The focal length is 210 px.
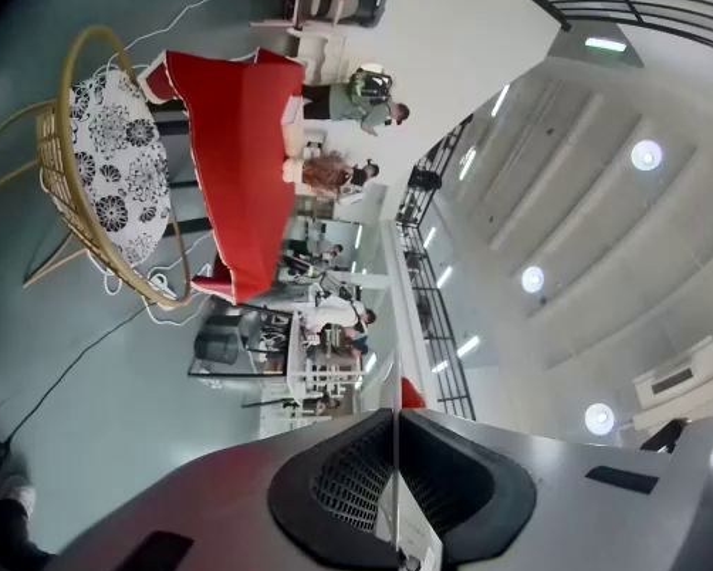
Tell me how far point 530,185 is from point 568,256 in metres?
2.163

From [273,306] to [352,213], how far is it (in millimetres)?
5050

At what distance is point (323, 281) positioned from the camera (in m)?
2.195

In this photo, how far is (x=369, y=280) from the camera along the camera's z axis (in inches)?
185.33

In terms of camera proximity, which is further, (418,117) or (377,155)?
(377,155)

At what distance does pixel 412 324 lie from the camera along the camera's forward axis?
406.8 cm

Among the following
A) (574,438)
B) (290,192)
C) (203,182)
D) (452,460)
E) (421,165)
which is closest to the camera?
(452,460)

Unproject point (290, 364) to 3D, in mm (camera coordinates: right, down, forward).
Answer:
(-504, 578, 1536)

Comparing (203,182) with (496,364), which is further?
(496,364)

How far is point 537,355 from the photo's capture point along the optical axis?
12.720 ft

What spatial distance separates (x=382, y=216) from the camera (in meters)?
5.988

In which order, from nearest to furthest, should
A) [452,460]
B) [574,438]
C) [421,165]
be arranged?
[452,460]
[574,438]
[421,165]

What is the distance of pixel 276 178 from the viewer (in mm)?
792

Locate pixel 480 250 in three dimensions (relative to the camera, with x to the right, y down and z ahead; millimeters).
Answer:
(3675, -1112, 5765)

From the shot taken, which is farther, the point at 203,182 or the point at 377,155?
the point at 377,155

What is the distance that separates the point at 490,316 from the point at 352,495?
5.588 m

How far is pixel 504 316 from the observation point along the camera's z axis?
14.870 feet

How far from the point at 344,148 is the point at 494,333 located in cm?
493.0

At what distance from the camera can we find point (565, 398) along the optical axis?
2943mm

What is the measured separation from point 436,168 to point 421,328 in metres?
4.290

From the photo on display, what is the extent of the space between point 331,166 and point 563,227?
5466mm

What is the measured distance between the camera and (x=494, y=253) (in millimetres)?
5659

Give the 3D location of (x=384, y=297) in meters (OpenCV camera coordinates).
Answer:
(0.622, 0.269, 4.823)
